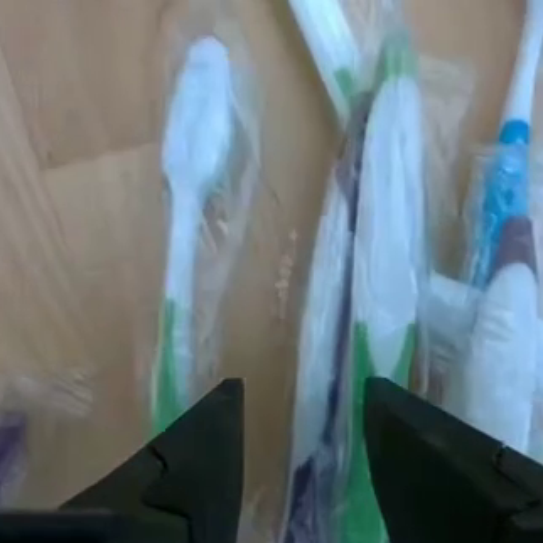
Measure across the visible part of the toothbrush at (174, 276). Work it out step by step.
Actual size ≈ 8.6 cm
Opposite edges: (152, 416), (214, 39)
Size in the image = √((214 − 152)² + (416 − 39)²) = 382 px
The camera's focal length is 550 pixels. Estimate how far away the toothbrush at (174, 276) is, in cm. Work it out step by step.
Distance from the camera = focal length × actual size ÷ size in the image = 550 × 8.6 ÷ 382 = 12.4 cm
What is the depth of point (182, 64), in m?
0.122
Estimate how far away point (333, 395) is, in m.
0.116
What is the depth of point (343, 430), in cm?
11.5
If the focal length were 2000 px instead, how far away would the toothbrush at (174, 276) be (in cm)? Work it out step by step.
Distance from the camera = focal length × actual size ÷ size in the image = 2000 × 8.6 ÷ 382 = 45.0 cm
